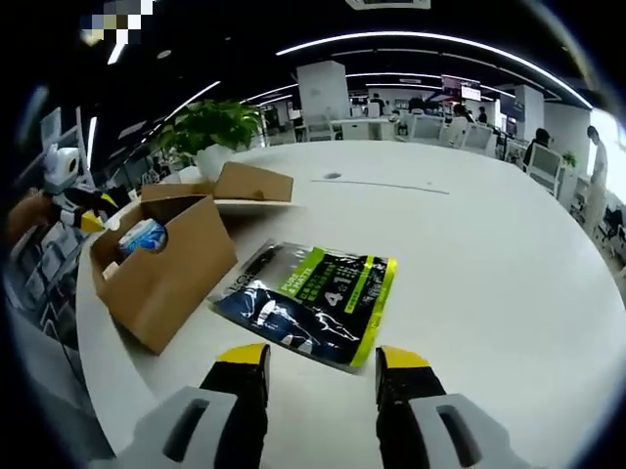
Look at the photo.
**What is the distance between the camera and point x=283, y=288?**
7.6 inches

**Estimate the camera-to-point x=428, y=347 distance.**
5.0 inches

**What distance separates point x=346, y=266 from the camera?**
8.1 inches

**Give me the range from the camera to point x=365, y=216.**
11.2 inches

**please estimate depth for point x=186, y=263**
6.7 inches

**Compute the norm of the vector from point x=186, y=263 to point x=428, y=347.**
8.8 inches

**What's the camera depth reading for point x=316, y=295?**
7.1 inches

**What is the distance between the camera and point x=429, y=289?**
6.6 inches

